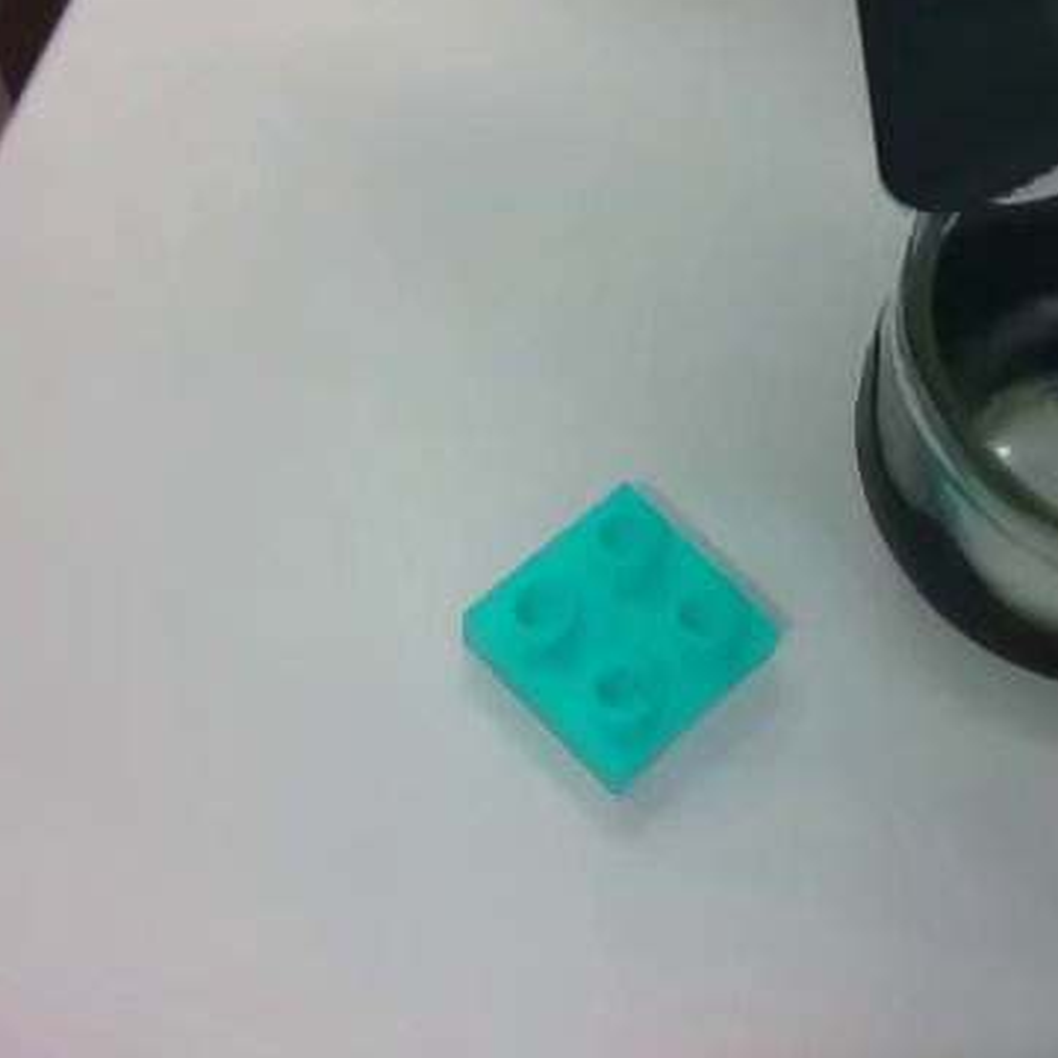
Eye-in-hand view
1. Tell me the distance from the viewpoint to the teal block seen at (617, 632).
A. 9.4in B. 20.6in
A
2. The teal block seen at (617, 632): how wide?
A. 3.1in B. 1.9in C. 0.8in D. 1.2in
D
